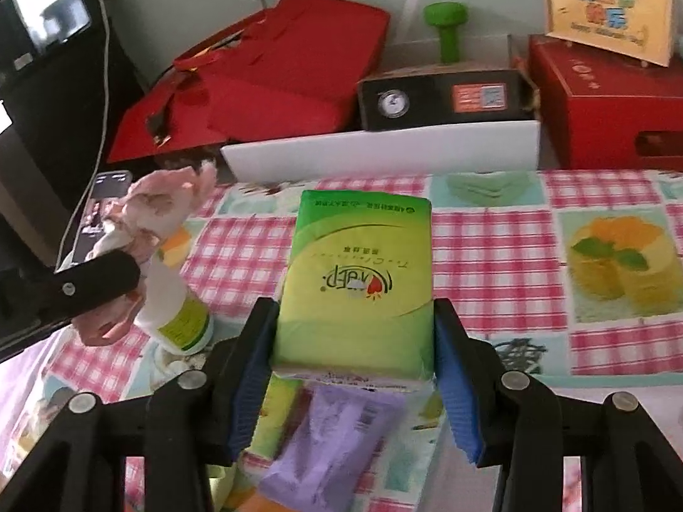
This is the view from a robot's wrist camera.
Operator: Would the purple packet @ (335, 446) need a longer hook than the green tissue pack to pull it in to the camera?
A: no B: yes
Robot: B
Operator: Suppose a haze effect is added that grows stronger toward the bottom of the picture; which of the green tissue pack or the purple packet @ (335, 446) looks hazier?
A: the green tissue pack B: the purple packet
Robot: B
